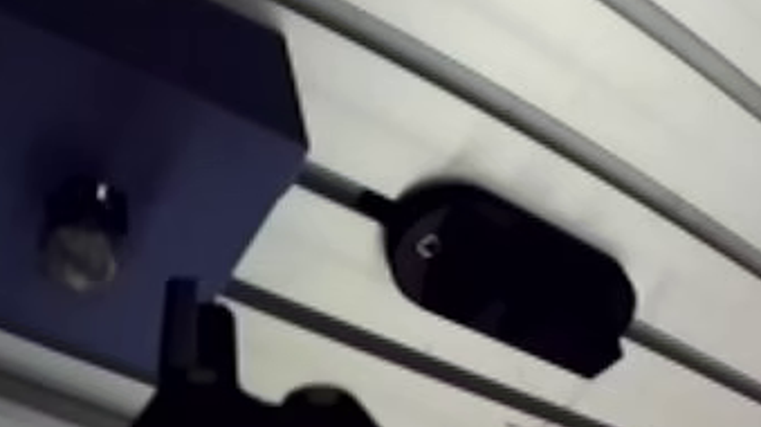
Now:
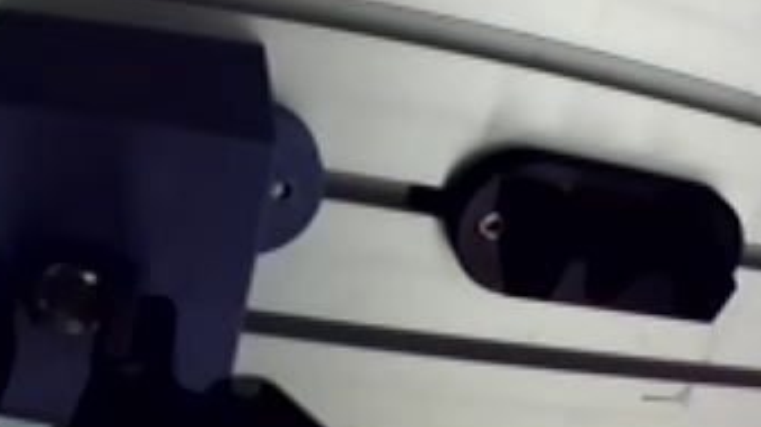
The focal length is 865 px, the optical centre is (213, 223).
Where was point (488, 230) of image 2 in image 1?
[424, 248]
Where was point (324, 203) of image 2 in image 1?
[293, 188]
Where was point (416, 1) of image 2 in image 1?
[427, 37]
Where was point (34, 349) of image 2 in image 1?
[28, 264]
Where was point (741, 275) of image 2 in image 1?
[624, 344]
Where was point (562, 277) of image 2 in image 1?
[482, 312]
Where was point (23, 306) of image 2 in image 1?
[32, 225]
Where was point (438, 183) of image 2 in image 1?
[393, 195]
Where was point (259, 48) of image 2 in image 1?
[281, 38]
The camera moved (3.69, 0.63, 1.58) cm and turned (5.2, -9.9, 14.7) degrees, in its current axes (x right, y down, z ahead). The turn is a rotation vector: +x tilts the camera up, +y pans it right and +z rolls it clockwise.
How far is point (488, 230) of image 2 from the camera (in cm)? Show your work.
Same point in image 1: (424, 248)
Lens distortion: too large to triangulate
Depth by eye: about 24.1 cm
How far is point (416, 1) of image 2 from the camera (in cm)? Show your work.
Same point in image 1: (427, 37)
Lens distortion: too large to triangulate
Depth by eye: about 22.1 cm
